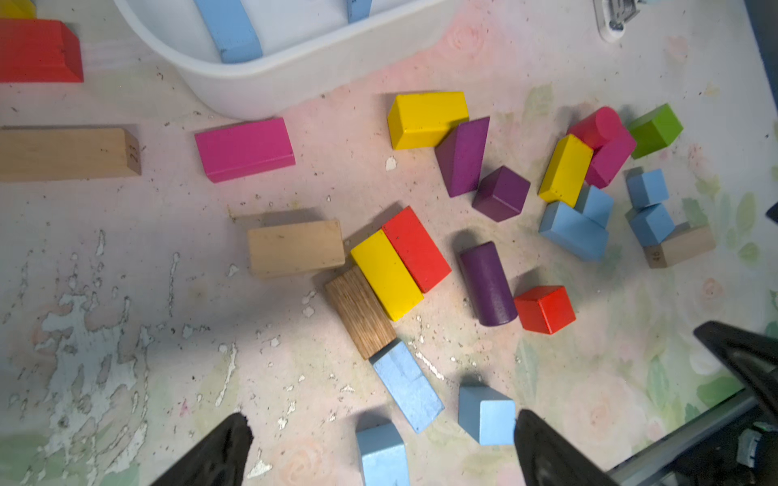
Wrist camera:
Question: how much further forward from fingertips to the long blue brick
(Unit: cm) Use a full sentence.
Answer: Along the tool axis, the long blue brick sits beyond the tool tip by 7.6 centimetres.

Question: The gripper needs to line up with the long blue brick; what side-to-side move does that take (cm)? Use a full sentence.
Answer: Seen from the wrist camera, the long blue brick is offset from the fingertips by 2.0 centimetres right.

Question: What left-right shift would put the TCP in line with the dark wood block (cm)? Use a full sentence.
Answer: Compared with the fingertips, the dark wood block sits off to the side by 1.4 centimetres left.

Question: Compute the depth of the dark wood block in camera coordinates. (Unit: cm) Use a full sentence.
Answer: The camera sees the dark wood block at a depth of 19.4 centimetres.

